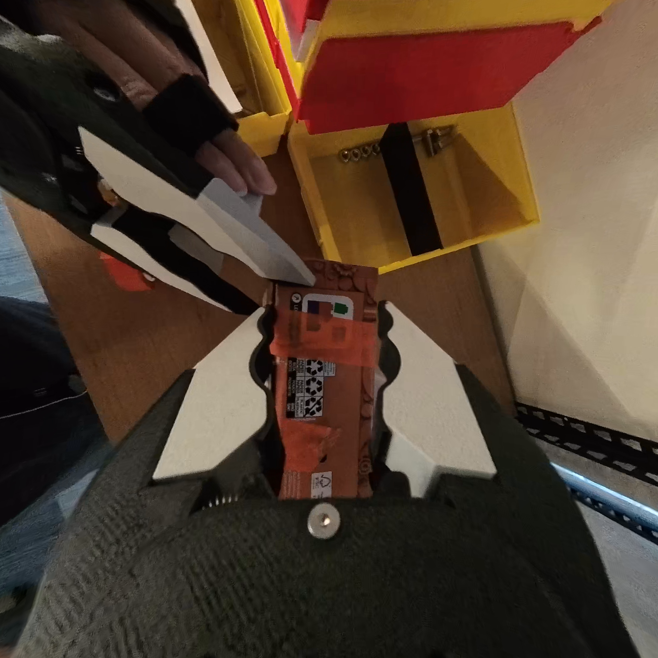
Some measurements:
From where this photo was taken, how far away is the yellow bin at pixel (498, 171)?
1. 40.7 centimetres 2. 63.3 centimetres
1
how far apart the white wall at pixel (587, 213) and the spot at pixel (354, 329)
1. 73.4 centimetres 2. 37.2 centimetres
2
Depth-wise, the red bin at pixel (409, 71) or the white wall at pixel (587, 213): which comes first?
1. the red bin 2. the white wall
1
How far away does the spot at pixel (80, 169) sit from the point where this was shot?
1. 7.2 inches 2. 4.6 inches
2
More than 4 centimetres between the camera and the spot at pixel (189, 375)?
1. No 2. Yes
2
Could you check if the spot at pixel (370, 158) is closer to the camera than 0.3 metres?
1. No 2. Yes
1
